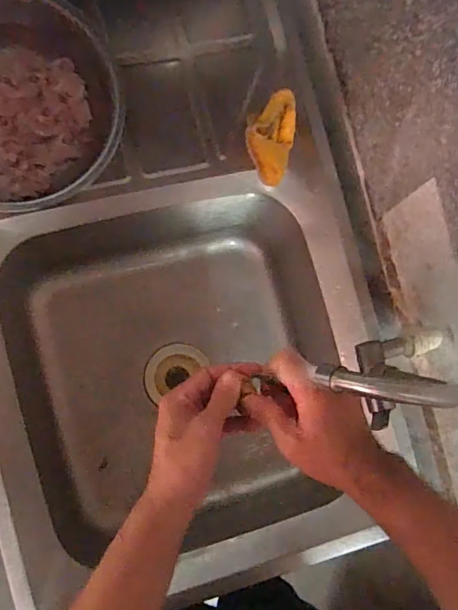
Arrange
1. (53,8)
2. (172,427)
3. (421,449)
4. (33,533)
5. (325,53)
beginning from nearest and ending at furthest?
1. (172,427)
2. (33,533)
3. (53,8)
4. (421,449)
5. (325,53)

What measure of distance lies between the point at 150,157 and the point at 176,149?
3.6 cm

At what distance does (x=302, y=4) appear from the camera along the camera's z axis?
0.705 metres

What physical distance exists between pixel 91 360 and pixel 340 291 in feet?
1.274

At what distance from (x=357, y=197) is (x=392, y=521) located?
0.462 m

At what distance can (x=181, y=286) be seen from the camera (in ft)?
2.603

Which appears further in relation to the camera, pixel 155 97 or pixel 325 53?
pixel 325 53

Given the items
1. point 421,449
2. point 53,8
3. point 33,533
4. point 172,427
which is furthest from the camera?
point 421,449

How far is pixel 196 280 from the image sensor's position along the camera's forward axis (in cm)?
79.6

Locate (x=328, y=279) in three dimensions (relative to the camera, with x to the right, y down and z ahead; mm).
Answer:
(132, -30, 652)

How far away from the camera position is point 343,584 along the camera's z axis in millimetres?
1422

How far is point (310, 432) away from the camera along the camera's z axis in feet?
1.294

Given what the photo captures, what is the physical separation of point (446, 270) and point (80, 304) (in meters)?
0.511

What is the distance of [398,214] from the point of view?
60.9cm

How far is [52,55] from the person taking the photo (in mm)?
593

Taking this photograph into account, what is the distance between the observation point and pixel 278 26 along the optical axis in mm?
703

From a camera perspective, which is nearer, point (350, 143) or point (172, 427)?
point (172, 427)

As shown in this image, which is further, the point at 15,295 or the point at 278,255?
the point at 278,255

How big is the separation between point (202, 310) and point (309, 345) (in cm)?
18.4

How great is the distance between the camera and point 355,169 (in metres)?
0.688

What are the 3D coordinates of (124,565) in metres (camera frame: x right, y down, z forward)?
(-0.080, 0.198, 0.337)

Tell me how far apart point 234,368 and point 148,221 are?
410 millimetres

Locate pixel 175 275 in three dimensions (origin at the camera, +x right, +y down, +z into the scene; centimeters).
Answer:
(-8.9, -4.5, 79.2)
